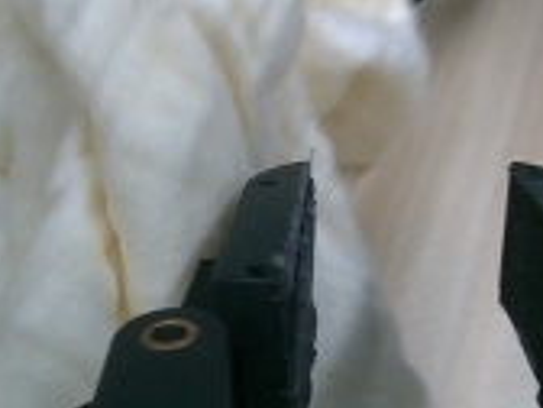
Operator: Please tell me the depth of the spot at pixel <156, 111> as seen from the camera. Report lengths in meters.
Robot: 0.098 m
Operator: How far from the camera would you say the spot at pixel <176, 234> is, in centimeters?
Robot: 9.7 cm
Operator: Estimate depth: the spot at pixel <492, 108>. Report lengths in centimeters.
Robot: 17.2 cm
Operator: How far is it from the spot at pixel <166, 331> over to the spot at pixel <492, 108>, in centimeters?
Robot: 12.6 cm
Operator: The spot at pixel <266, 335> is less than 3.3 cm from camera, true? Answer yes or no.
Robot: no
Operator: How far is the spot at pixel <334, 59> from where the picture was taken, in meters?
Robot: 0.122 m
